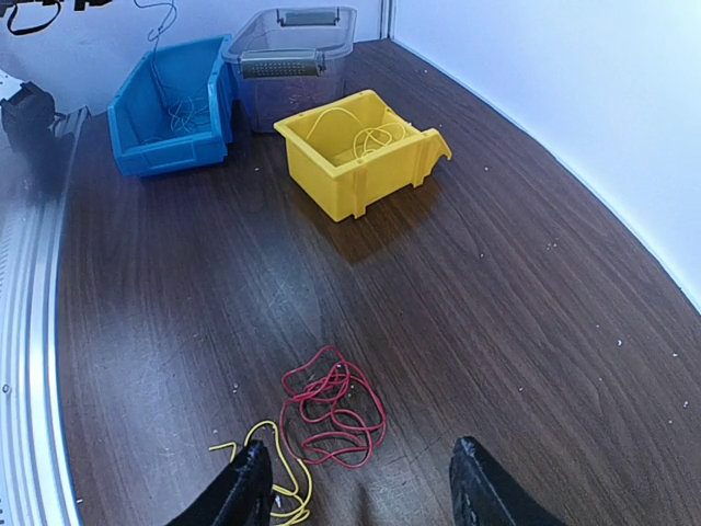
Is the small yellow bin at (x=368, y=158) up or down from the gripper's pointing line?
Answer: up
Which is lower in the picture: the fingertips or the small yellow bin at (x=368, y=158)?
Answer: the fingertips
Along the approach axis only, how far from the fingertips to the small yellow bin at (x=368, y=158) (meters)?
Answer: 0.301
